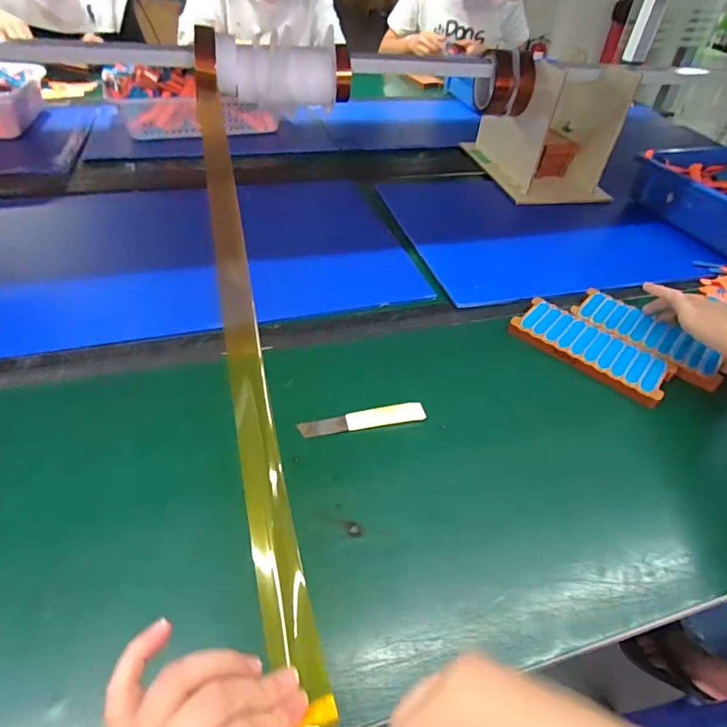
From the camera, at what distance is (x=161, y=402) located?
1.545ft

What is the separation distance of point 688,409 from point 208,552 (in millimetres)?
516

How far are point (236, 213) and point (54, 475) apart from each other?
0.295 m

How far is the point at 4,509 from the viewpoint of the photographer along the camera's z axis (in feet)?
1.245

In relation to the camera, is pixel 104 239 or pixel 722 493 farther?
pixel 104 239

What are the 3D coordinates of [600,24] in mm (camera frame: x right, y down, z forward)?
(787, -1127, 1556)

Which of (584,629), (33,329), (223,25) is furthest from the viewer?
(223,25)

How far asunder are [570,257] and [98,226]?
0.874 m

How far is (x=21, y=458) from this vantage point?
0.417 metres

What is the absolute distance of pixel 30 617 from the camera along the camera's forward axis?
0.321 meters

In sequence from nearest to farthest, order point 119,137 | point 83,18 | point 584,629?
1. point 584,629
2. point 119,137
3. point 83,18

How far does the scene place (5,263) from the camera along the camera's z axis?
0.697m

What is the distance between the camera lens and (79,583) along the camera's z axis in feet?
1.131

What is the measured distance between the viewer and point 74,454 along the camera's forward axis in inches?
16.95

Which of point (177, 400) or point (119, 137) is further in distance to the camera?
point (119, 137)

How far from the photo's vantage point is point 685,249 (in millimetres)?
804

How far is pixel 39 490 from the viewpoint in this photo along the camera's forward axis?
397 millimetres

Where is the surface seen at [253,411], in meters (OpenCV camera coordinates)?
(-0.079, 0.034, 0.336)

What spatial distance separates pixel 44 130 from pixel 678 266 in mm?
1298

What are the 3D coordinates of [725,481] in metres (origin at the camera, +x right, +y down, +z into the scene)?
(0.378, 0.123, 0.488)

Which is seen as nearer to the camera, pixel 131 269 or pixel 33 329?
pixel 33 329

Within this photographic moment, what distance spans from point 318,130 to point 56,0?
3.333ft

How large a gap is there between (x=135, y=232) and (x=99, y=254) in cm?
6.8
